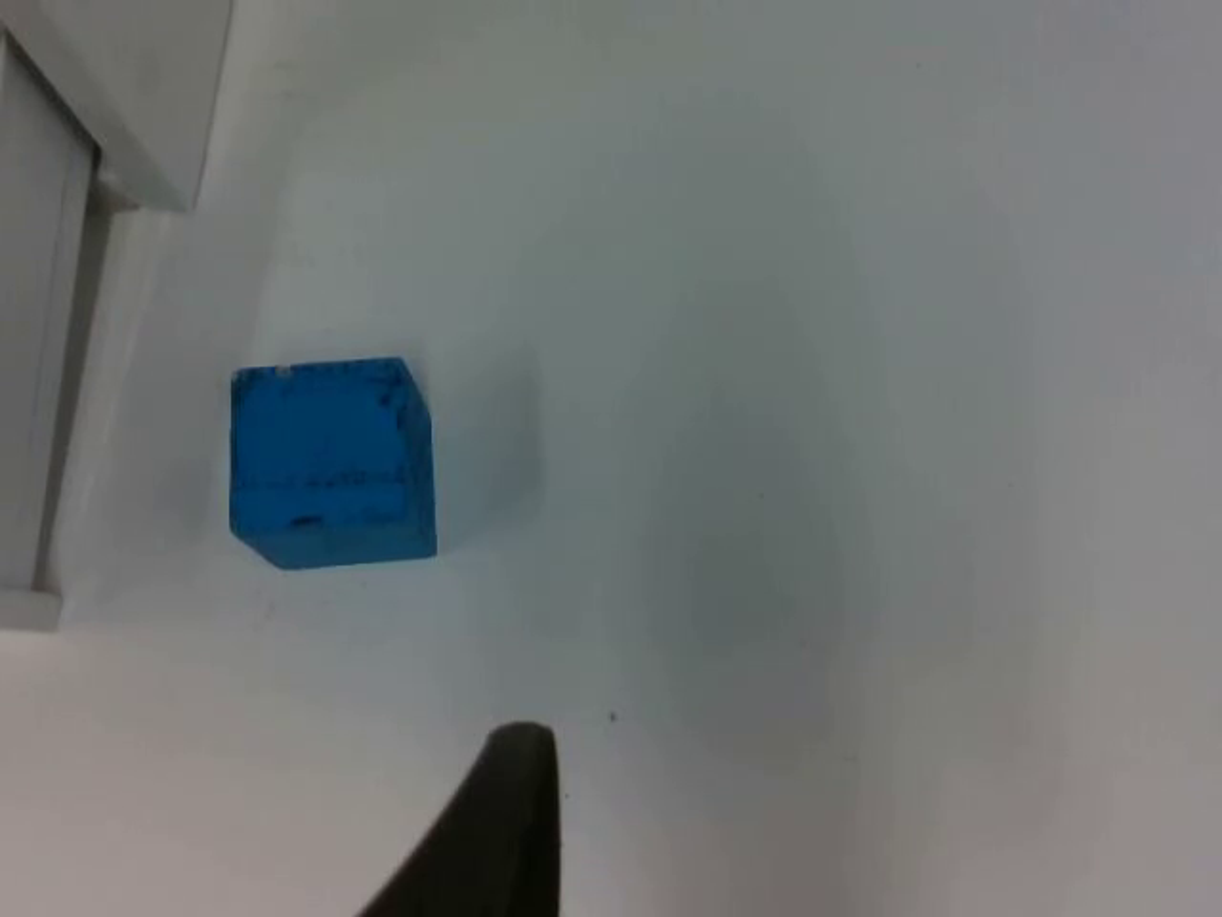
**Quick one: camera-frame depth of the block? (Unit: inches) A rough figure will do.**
13 in

